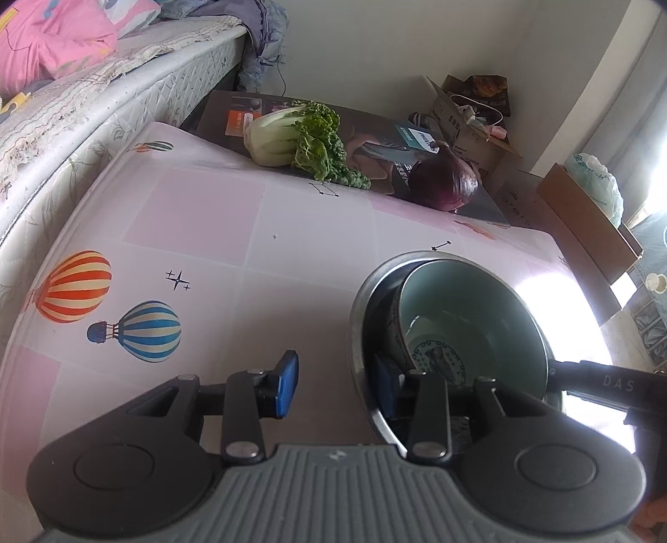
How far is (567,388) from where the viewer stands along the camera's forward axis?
13.9 centimetres

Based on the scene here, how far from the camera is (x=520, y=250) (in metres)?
0.366

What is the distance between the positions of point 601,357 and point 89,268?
1.789 ft

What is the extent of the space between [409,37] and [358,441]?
5.532 feet

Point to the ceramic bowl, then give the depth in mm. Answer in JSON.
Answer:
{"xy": [473, 317], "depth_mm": 200}

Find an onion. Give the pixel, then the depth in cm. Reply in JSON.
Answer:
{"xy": [446, 184], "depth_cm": 39.9}

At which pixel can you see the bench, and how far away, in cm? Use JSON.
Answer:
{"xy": [257, 249], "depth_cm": 23.6}

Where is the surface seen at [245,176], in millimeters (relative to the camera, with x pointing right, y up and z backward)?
(-85, 93, -292)

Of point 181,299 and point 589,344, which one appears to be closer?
point 181,299

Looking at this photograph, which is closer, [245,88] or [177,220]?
[177,220]

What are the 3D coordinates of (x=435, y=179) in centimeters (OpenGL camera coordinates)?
(13.8, 12.6, -40.3)

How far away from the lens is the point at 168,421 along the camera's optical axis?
64 mm

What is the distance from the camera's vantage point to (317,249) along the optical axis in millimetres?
253

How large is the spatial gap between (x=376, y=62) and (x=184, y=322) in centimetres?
160.9

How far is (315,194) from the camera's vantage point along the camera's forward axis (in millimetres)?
299

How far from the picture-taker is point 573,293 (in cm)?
35.3

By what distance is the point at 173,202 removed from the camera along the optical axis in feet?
0.801

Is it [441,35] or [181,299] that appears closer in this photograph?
[181,299]

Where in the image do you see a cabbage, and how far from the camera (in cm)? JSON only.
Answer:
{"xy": [300, 141], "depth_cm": 33.9}

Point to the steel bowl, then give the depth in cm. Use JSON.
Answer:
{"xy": [360, 334], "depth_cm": 14.4}

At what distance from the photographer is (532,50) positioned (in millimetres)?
1060

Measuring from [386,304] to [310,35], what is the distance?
5.164 feet
